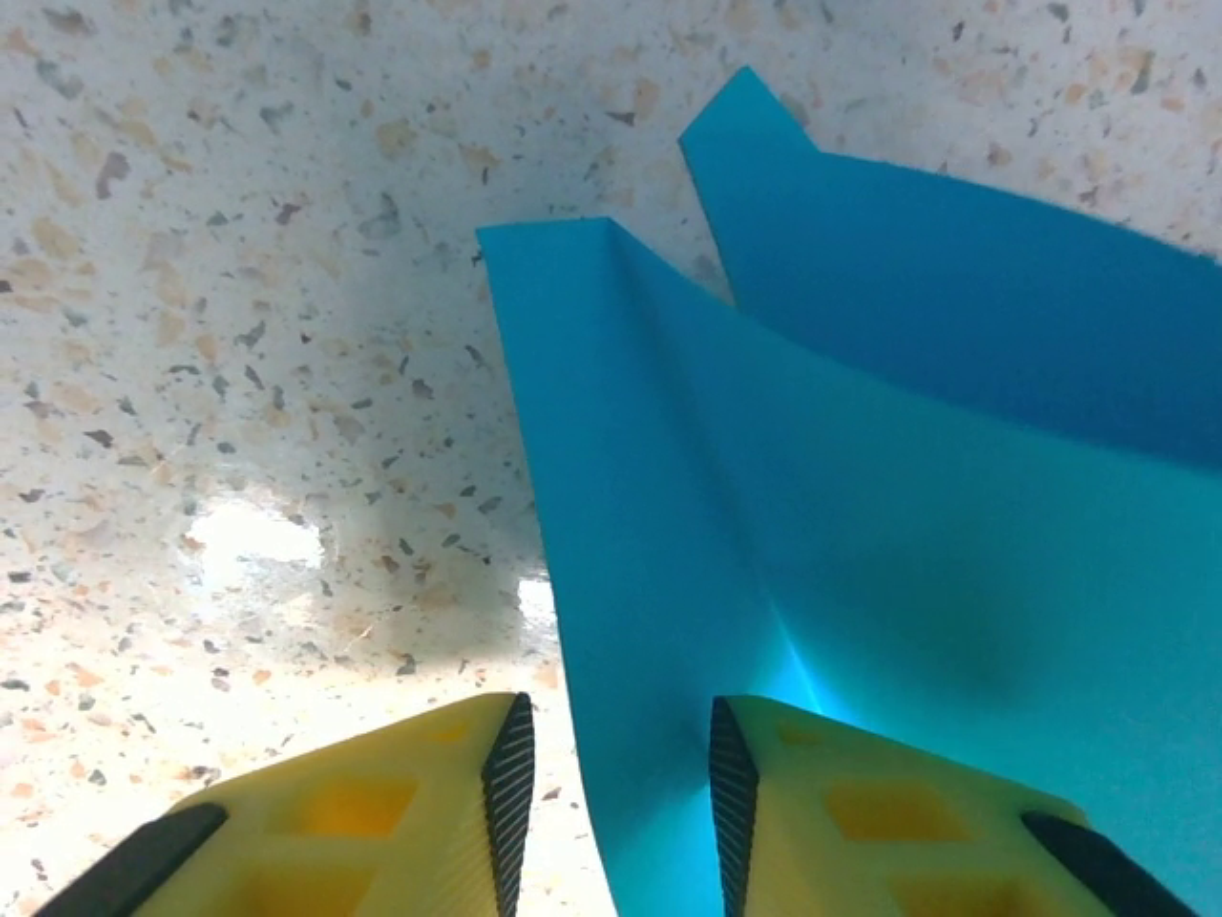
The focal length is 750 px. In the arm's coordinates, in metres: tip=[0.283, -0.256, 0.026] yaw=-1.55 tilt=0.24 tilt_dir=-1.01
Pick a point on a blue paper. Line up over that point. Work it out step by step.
Blue paper: pixel (940, 535)
Spot straight below the gripper: (616, 714)
Gap right in the image ≈ 0.046 m
Gap up in the image ≈ 0.019 m
Image right, in the arm's axes = (cos(yaw), sin(yaw)) = (cos(-1.55), sin(-1.55)) = (0.021, -1.000)
Image up, in the arm's axes = (-sin(yaw), cos(yaw)) = (1.000, 0.021)
Move = gap right · image right + gap up · image up = 0.046 · (0.021, -1.000) + 0.019 · (1.000, 0.021) = (0.020, -0.046) m
Goal = tip + move = (0.283, -0.256) + (0.020, -0.046) = (0.303, -0.302) m
Distance to move = √(0.020² + (-0.046)²) = 0.050 m
Lined up already (within 0.02 m)? 0.050 ≥ 0.02, so no
